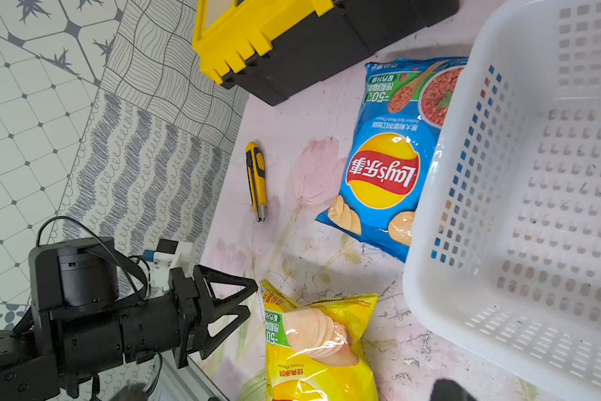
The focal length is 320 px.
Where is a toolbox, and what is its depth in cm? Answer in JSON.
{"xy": [306, 3], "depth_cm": 37.7}
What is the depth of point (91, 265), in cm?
30.0
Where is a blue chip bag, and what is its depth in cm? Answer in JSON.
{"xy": [408, 86], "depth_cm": 34.4}
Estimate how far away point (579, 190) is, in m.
0.285
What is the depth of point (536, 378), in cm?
20.4
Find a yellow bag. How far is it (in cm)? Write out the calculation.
Location: (322, 395)
Edge pixels: (267, 395), (377, 394)
Size in the image = sqrt((377 - 267)^2 + (395 - 394)^2) = 110 px
Physical size ≈ 12.2 cm
Distance from the camera = focal length * physical size / size in the image = 320 * 12.2 / 110 = 35.5 cm
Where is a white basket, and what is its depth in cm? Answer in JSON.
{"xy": [589, 170], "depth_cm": 28.6}
